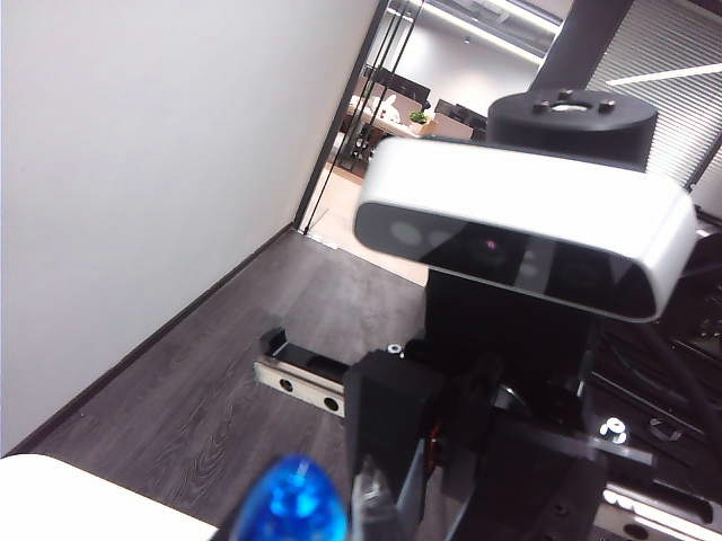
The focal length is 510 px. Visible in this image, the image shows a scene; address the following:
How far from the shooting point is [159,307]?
1.938 metres

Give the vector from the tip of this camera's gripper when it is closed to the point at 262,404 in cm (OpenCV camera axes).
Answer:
(-42.6, 49.4, 196.7)

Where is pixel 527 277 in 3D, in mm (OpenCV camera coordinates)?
(35, 1, 114)

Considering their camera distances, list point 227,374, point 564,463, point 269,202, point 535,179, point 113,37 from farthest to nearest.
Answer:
point 269,202, point 227,374, point 113,37, point 564,463, point 535,179

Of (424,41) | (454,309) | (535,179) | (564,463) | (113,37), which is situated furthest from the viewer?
(424,41)

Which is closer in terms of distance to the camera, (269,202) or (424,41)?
(269,202)

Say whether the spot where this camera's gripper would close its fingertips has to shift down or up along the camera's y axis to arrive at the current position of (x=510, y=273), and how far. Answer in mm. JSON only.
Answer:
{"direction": "up", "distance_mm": 38}

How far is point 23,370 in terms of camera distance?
123.4cm

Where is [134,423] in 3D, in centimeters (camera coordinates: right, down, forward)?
(-78.0, 50.2, 170.5)

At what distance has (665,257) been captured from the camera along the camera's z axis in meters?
0.098

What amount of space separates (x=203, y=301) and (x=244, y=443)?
3.082ft

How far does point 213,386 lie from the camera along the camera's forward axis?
2.038 m

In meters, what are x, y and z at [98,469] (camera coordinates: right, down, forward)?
(-0.791, 0.575, 1.497)

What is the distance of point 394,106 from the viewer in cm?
451.8

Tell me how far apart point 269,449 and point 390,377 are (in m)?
1.845

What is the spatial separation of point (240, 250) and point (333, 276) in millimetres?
977

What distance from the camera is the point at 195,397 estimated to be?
1933mm

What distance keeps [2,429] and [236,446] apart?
0.734 metres

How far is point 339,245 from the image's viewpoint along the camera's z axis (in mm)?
4119

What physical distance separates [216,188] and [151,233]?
40.5 centimetres

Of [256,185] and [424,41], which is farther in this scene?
[424,41]

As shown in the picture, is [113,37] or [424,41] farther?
[424,41]

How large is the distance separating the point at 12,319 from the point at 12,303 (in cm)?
4.7

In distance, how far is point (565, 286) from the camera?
110mm

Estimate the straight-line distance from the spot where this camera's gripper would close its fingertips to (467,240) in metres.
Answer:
0.058

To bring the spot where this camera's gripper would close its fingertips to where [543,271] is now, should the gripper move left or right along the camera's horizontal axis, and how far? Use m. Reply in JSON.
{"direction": "right", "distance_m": 0.046}

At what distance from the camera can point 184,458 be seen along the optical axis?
1669 millimetres
